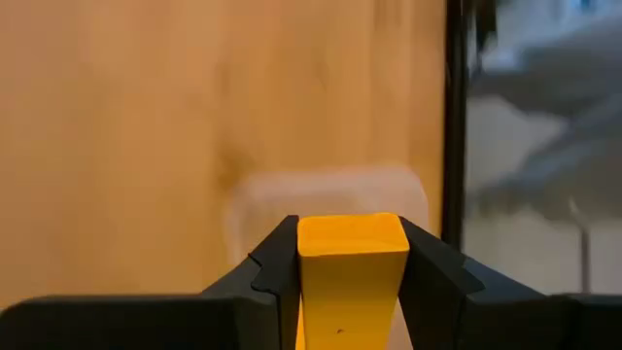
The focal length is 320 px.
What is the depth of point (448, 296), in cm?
6.3
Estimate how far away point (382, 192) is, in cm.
32.1
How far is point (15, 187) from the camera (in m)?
0.213
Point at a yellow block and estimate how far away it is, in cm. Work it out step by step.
Pixel: (350, 262)
Endpoints: (300, 281), (400, 281)
Apparent span = 400 − 300 = 100 px
Actual span ≈ 2.8 cm
Depth = focal length × actual span / apparent span = 320 × 2.8 / 100 = 9.0 cm
